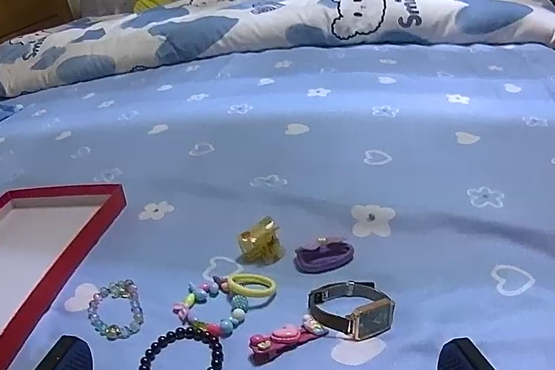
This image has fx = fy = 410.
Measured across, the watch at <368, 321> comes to 6.2 cm.
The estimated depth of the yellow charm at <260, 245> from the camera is 36.8 cm.
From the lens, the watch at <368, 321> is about 27.3 cm away.
